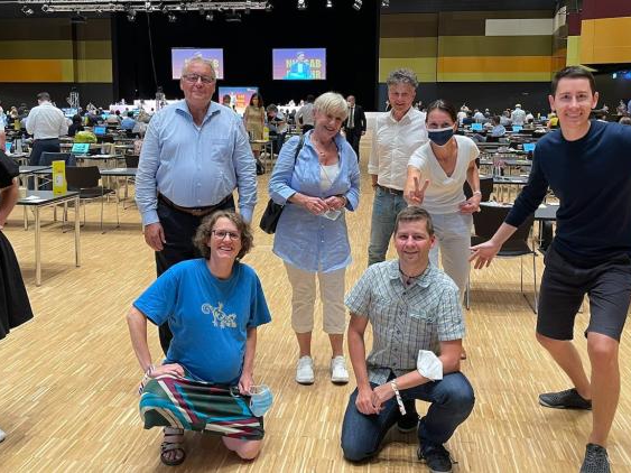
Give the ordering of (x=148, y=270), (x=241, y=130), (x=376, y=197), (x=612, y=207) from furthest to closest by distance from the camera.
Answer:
(x=148, y=270) > (x=376, y=197) > (x=241, y=130) > (x=612, y=207)

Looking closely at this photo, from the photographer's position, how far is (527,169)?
11157 mm

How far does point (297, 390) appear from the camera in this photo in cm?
388

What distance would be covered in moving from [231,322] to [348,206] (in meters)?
1.09

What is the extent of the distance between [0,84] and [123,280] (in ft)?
72.3

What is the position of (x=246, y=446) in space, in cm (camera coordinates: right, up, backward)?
(-29, -87, -304)

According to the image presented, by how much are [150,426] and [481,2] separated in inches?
880

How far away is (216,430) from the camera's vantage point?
2.97 m

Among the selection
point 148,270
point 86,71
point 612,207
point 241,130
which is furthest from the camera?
point 86,71

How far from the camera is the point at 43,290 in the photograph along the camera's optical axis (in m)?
5.93

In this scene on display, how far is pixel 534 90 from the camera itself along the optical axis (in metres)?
23.2

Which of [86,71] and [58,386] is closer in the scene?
[58,386]

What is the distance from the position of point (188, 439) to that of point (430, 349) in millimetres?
1148

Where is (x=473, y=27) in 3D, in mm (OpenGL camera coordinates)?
(4927, 6518, -23066)

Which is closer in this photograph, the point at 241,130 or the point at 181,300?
the point at 181,300

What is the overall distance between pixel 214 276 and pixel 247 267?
18cm

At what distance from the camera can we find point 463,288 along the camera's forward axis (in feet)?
13.7

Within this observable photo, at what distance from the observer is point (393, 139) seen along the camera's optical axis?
4.33 meters

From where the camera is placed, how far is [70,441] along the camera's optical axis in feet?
10.6

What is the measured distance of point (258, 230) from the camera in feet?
29.1

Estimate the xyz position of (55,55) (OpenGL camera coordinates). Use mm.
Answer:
(-8891, 6188, -25147)

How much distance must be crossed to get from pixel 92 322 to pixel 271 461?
245cm

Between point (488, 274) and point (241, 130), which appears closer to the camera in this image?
point (241, 130)
